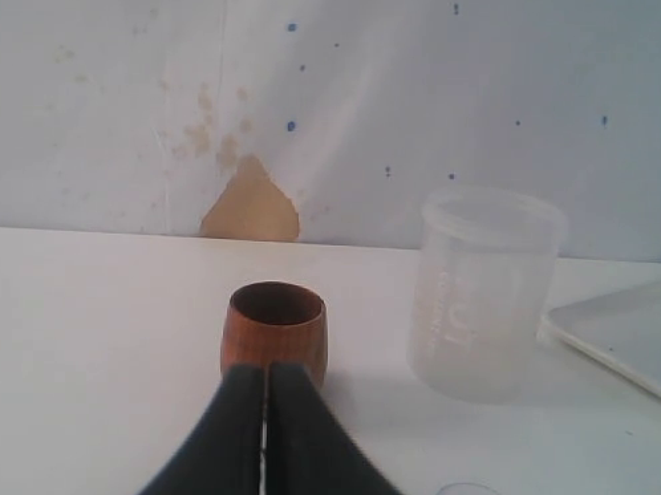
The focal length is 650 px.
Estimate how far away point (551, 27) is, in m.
0.676
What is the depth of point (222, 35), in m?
0.677
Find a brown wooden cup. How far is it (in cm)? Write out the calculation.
Pixel: (276, 329)
Endpoints: (225, 323), (327, 337)
Size in the image = √((327 − 225)² + (337 − 323)²) = 103 px
Real size ≈ 7.1 cm
Distance = focal length × real size ÷ size in the image = 650 × 7.1 ÷ 103 = 44.8 cm
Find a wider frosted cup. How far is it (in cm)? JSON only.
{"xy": [486, 287], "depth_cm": 45.2}
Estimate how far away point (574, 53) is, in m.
0.687
